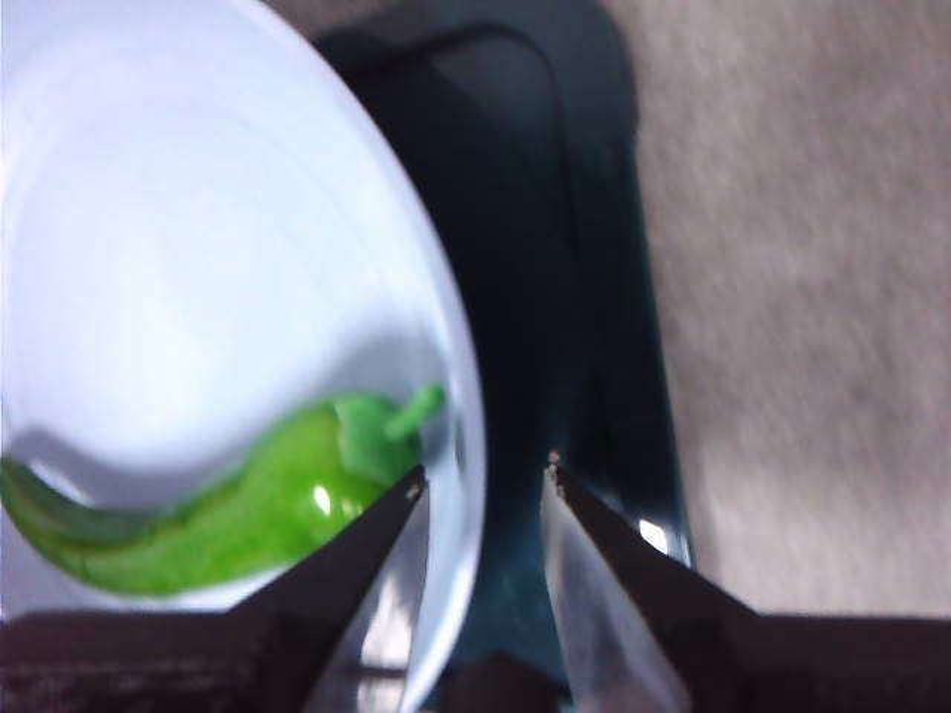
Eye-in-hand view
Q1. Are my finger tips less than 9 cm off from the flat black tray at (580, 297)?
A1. yes

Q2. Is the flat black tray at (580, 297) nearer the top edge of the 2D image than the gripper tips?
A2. Yes.

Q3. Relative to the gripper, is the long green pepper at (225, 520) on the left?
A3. yes

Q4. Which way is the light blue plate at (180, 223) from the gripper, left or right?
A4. Hmm, left.

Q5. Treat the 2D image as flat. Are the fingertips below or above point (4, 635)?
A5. In the 2D image, the fingertips are above point (4, 635).

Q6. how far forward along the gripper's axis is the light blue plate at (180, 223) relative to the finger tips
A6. 5.4 cm.

